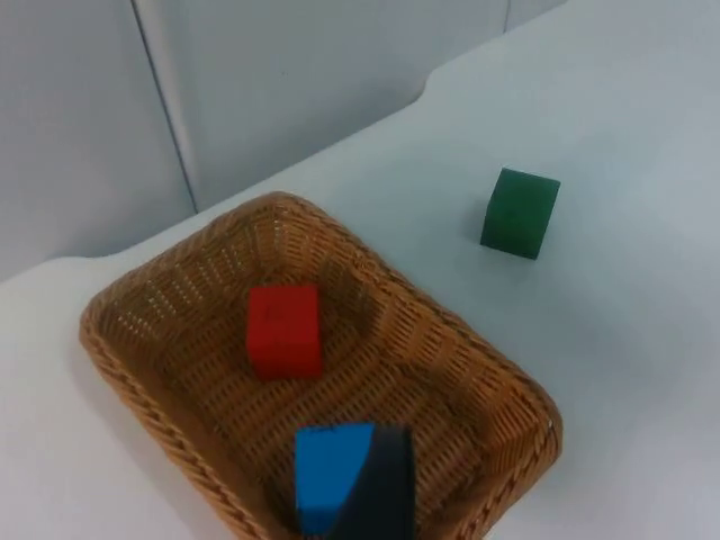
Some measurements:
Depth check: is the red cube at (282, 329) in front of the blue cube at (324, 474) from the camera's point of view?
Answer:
No
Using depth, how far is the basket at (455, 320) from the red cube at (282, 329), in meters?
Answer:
0.117 meters
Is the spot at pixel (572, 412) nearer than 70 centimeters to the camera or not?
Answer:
Yes
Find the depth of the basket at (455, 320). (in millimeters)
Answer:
468 millimeters
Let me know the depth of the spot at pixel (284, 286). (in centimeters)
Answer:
48.7 centimeters
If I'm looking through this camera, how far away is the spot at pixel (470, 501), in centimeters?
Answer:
41.3 centimeters
